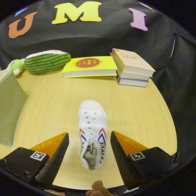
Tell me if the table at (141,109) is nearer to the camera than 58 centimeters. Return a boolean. True
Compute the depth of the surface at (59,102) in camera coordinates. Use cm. 30.5 centimeters.
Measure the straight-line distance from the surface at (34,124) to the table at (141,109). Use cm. 40.3 centimeters.
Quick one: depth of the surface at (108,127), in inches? 10.3 inches.
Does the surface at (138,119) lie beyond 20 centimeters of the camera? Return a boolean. True
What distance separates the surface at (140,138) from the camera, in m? 0.239 meters.
